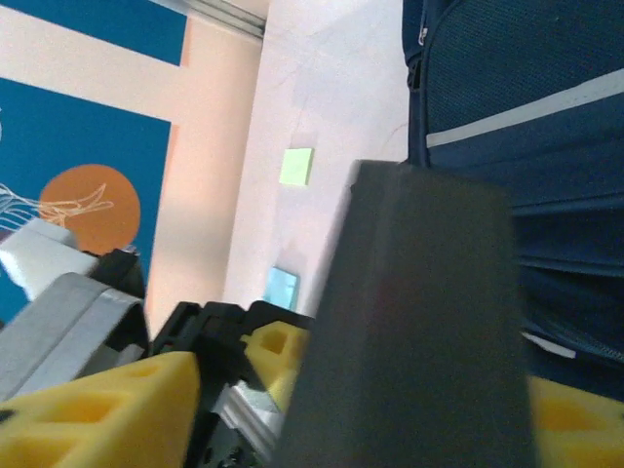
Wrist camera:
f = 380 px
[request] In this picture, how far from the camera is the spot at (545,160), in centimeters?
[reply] 19
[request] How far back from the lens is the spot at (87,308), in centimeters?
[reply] 10
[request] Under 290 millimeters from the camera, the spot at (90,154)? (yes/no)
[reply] no
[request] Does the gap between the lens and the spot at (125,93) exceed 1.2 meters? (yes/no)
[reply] no
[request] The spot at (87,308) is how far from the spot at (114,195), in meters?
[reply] 0.67
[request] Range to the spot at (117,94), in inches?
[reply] 27
